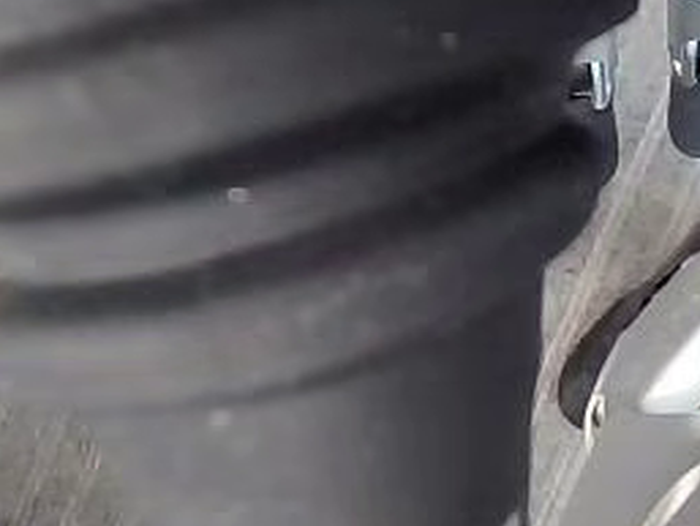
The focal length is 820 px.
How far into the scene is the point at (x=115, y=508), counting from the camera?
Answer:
71.9 centimeters
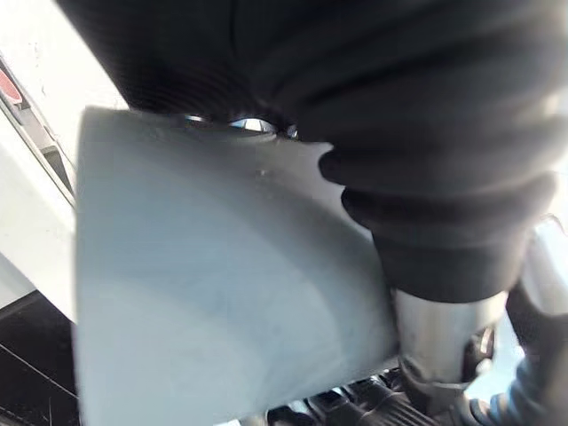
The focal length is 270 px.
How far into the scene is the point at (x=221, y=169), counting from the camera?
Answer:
7.9 centimeters
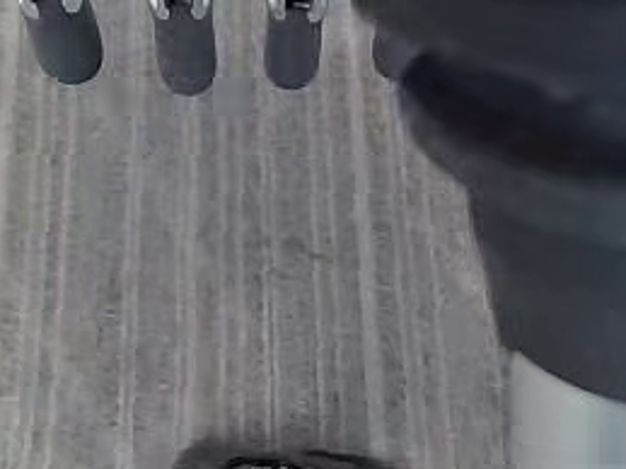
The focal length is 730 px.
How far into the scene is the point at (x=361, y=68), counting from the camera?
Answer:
60.2 centimeters
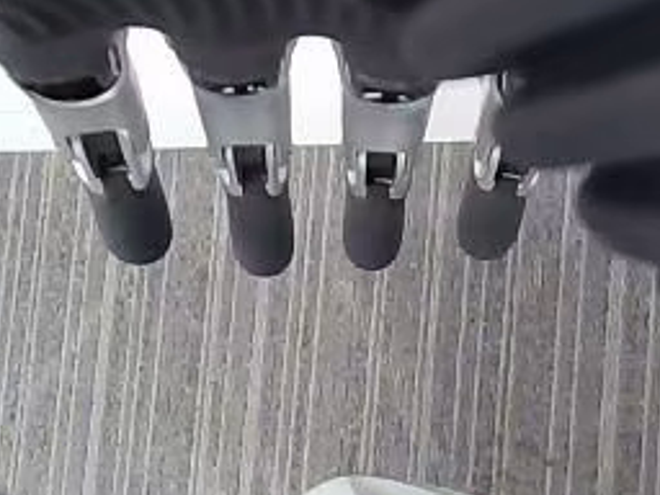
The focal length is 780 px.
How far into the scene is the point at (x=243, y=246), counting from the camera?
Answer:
19.4 centimeters
